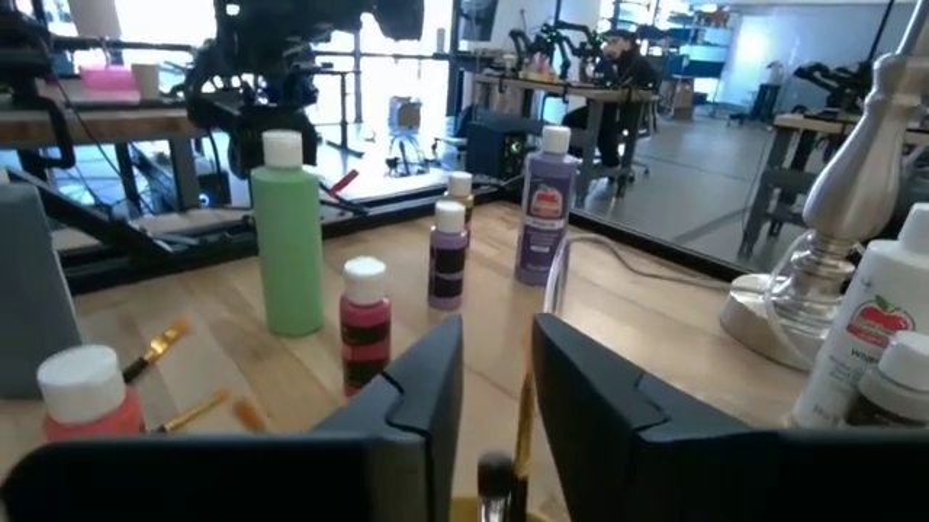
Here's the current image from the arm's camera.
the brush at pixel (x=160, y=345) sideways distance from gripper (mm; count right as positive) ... -244
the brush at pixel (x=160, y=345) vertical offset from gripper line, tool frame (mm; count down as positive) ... +136
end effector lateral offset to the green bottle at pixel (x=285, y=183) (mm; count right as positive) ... -139
